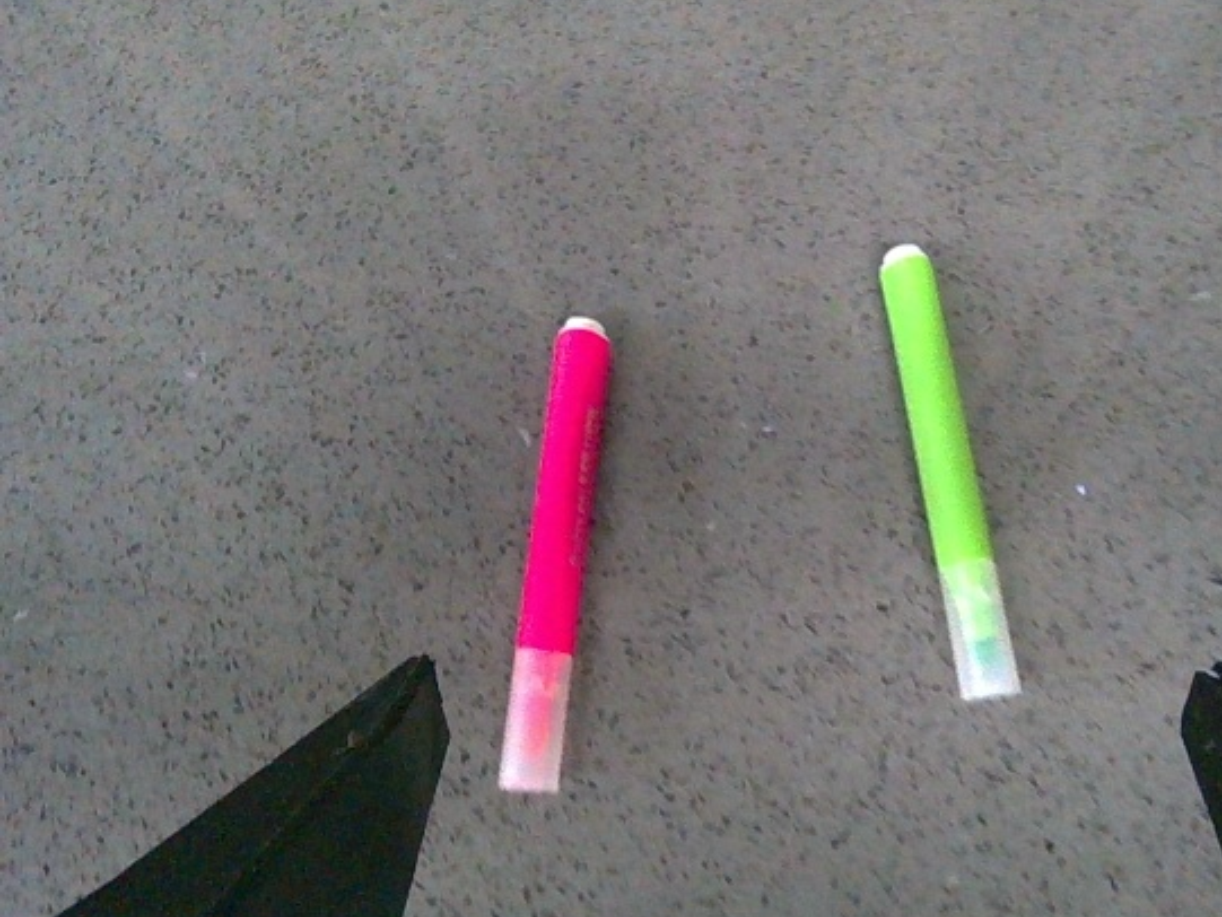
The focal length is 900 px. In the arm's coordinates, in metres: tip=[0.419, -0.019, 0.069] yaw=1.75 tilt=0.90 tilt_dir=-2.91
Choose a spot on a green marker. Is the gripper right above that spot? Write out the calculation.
Green marker: pixel (981, 642)
Spot straight below the gripper: (787, 773)
Gap right in the image ≈ 0.050 m
Gap up in the image ≈ 0.032 m
Image right, in the arm's axes = (cos(yaw), sin(yaw)) = (cos(1.75), sin(1.75)) = (-0.178, 0.984)
Image up, in the arm's axes = (-sin(yaw), cos(yaw)) = (-0.984, -0.178)
Move = gap right * image right + gap up * image up = 0.050 * (-0.178, 0.984) + 0.032 * (-0.984, -0.178) = (-0.040, 0.044) m
New position = tip + move = (0.419, -0.019) + (-0.040, 0.044) = (0.379, 0.025) m
Length of the move = sqrt((-0.040)^2 + 0.044^2) = 0.059 m
Lined up (within 0.02 m)? 0.059 >= 0.02, so no
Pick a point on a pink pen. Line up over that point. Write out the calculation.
Pink pen: pixel (583, 351)
Spot straight below the gripper: (787, 773)
Gap right in the image ≈ -0.057 m
Gap up in the image ≈ 0.113 m
Image right, in the arm's axes = (cos(yaw), sin(yaw)) = (cos(1.75), sin(1.75)) = (-0.178, 0.984)
Image up, in the arm's axes = (-sin(yaw), cos(yaw)) = (-0.984, -0.178)
Move = gap right * image right + gap up * image up = -0.057 * (-0.178, 0.984) + 0.113 * (-0.984, -0.178) = (-0.101, -0.076) m
New position = tip + move = (0.419, -0.019) + (-0.101, -0.076) = (0.318, -0.095) m
Length of the move = sqrt((-0.101)^2 + (-0.076)^2) = 0.126 m
Lined up before moving (within 0.02 m)? 0.126 >= 0.02, so no
